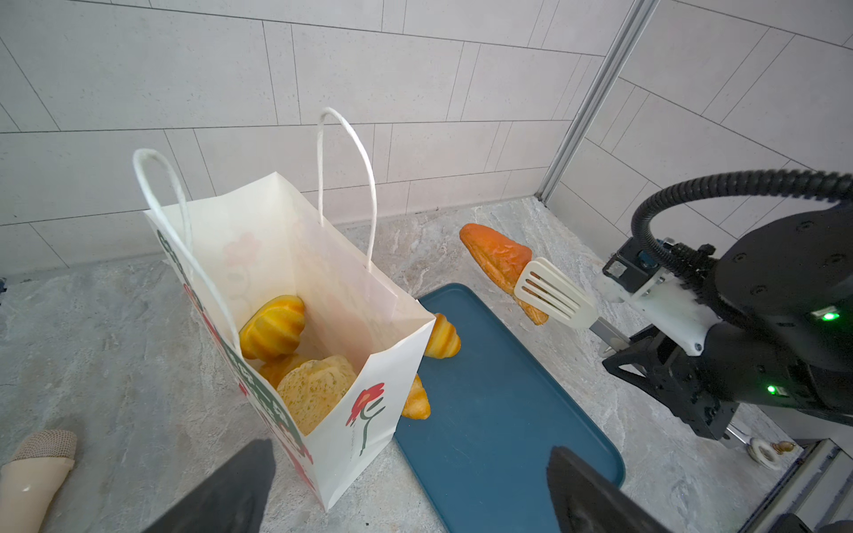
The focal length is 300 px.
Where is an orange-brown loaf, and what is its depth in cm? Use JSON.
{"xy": [496, 253], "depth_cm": 36.2}
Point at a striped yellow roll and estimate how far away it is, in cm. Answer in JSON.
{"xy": [272, 328], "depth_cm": 36.9}
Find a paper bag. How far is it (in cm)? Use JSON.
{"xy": [392, 369], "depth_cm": 21.8}
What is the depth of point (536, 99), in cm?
68.4
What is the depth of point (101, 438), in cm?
35.1
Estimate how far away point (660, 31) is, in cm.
60.7
